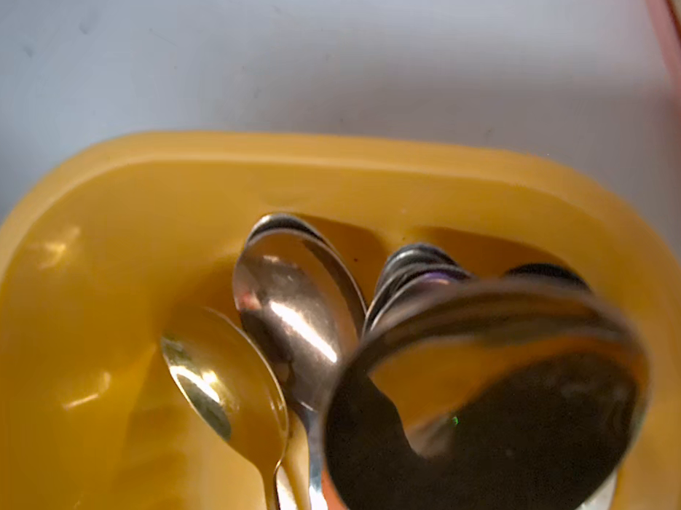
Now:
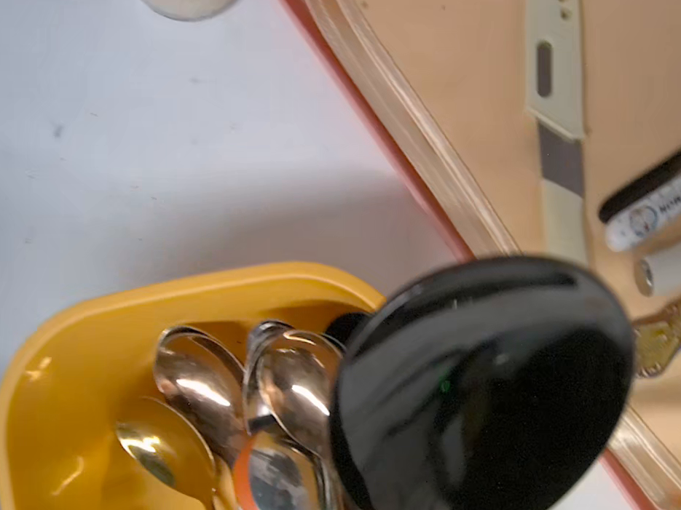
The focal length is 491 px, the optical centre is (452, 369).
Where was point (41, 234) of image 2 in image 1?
[102, 22]
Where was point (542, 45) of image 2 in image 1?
out of view
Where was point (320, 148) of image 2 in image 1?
out of view
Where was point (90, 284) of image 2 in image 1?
[160, 117]
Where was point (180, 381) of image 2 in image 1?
[268, 301]
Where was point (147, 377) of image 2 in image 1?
[222, 280]
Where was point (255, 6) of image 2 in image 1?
out of view
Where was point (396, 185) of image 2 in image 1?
[651, 81]
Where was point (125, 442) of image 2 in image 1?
[173, 368]
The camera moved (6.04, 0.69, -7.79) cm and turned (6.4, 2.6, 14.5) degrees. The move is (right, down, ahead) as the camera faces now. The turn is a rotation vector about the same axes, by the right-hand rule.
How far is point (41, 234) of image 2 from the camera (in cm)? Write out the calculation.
Same point in image 1: (102, 22)
Lens distortion: small, but non-square pixels can throw off triangulation
Depth ≈ 24.1 cm
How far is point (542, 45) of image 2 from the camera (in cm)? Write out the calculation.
Same point in image 1: out of view, so can't triangulate
Depth ≈ 22.7 cm
